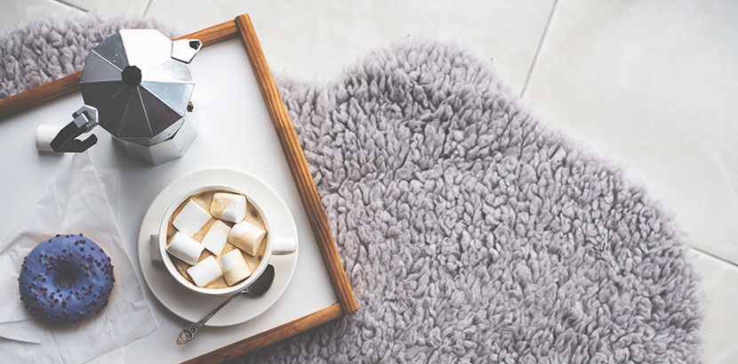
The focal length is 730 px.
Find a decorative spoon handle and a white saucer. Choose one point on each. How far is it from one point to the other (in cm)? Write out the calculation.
Decorative spoon handle: at (199, 324), depth ~ 71.0 cm
White saucer: at (204, 303), depth ~ 71.9 cm
Gap across the image ~ 2.0 cm
Depth gap = 71.9 - 71.0 = 0.9 cm
Total distance = sqrt(gap across the image**2 + depth gap**2) = sqrt(2.0**2 + 0.9**2) = 2.2 cm
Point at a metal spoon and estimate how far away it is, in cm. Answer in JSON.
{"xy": [248, 291], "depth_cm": 72.5}
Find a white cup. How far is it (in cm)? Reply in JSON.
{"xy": [256, 273], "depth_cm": 67.0}
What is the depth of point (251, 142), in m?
0.76
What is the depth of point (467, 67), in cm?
95.0
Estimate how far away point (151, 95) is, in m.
0.63
